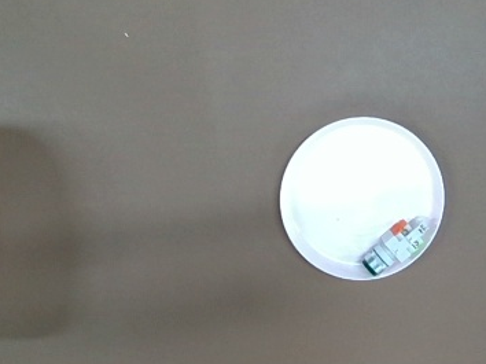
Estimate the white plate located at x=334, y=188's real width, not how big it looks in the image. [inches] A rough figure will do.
Somewhere near 7 in.
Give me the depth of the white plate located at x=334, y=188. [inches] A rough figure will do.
It's about 24 in away.
